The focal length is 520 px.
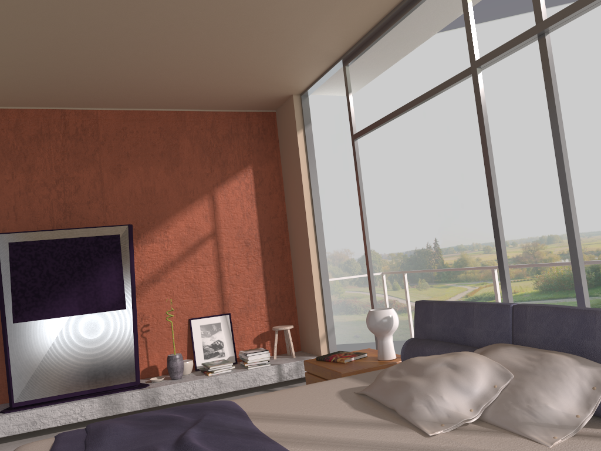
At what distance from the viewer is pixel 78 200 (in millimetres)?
5379

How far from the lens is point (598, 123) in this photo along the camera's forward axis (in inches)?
789

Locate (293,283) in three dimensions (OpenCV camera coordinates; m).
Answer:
(-0.08, 0.68, 6.16)

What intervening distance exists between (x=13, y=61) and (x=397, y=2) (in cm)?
310

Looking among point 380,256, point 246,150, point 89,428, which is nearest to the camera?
point 89,428

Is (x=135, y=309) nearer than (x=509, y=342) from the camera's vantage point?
No

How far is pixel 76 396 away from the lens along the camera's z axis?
4.78m

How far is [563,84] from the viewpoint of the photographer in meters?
20.5

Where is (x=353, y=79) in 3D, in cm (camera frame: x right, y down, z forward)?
(56, -155, 553)

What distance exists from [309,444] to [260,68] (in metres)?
3.76

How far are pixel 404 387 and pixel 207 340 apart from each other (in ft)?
12.1

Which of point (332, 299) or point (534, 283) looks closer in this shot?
point (534, 283)

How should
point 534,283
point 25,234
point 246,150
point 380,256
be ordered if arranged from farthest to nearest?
point 380,256, point 534,283, point 246,150, point 25,234

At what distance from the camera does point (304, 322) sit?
596 centimetres

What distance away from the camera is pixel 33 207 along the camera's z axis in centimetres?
521

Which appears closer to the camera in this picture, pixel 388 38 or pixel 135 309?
pixel 388 38

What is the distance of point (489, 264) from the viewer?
21.0 meters

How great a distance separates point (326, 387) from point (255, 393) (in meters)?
2.68

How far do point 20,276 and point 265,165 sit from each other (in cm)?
284

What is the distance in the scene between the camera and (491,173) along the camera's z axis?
3.22 metres

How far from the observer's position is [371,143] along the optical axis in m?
22.7

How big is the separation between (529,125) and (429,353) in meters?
20.3

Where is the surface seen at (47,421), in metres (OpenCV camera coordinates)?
(-2.21, 1.71, 4.54)
